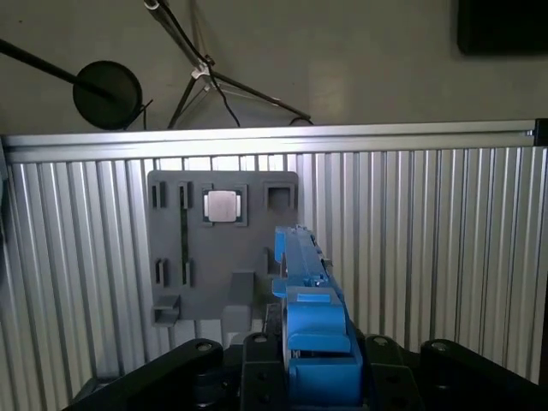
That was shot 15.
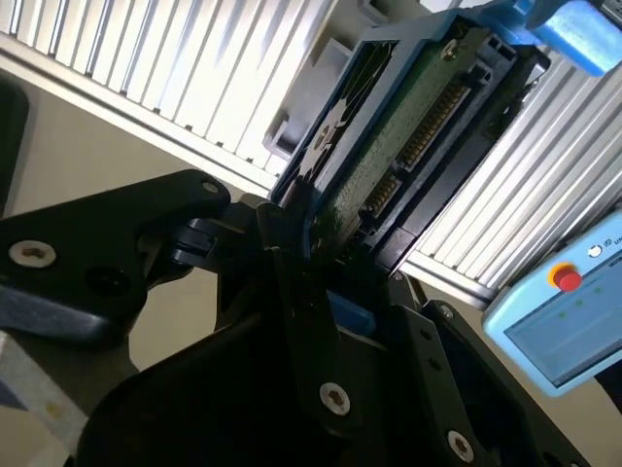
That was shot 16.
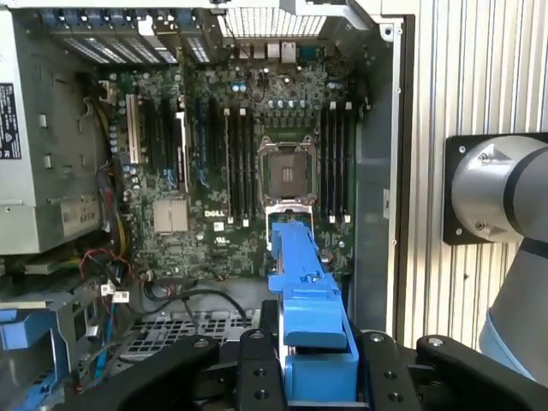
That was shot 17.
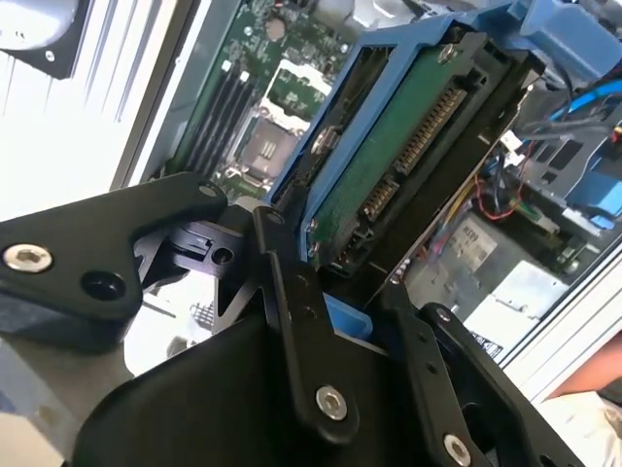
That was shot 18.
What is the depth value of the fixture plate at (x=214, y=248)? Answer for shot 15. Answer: Around 0.476 meters.
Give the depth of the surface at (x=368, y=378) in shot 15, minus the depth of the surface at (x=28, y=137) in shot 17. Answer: -0.199 meters.
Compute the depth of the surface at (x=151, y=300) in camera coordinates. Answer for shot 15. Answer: Around 0.484 meters.
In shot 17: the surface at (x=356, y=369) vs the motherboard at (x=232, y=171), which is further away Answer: The motherboard at (x=232, y=171).
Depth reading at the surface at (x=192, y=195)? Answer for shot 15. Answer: Around 0.463 meters.
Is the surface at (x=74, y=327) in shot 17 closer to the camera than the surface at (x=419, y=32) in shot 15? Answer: Yes.
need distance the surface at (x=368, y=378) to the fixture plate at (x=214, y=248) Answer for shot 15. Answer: Around 0.392 meters.
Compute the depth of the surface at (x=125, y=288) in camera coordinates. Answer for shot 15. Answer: Around 0.481 meters.
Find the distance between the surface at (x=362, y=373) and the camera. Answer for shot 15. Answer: Around 0.102 meters.
